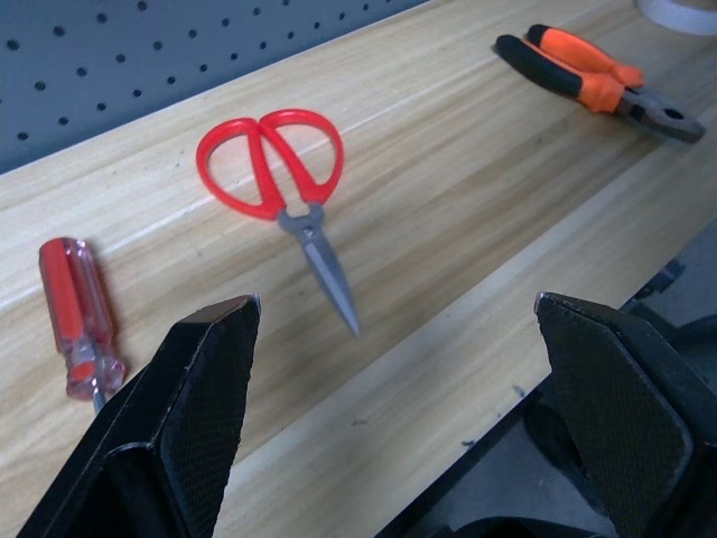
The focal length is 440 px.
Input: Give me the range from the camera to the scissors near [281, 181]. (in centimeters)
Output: 27.0 cm
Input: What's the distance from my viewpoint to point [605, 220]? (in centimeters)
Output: 24.6 cm
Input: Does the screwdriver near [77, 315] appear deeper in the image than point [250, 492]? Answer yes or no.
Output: Yes
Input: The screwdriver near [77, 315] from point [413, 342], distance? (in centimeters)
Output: 15.5 cm
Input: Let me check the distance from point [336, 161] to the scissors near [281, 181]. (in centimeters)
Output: 3.6 cm
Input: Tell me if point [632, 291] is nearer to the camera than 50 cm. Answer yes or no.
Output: Yes
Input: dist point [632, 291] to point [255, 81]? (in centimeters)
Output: 28.7 cm
